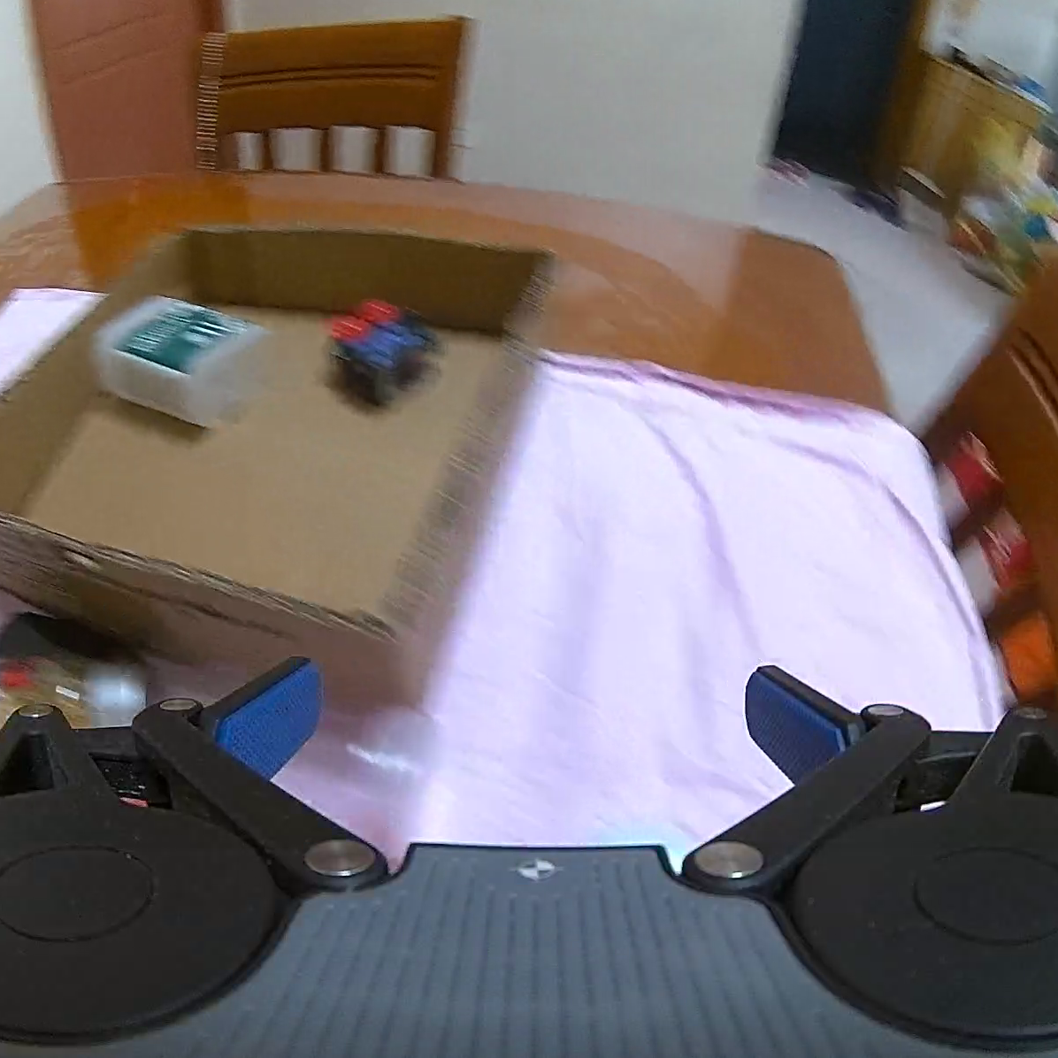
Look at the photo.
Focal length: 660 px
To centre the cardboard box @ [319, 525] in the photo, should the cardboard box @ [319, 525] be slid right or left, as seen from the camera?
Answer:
Right.
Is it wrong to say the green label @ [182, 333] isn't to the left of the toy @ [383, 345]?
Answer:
Yes.
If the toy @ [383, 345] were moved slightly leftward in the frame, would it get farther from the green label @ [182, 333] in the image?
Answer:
No.
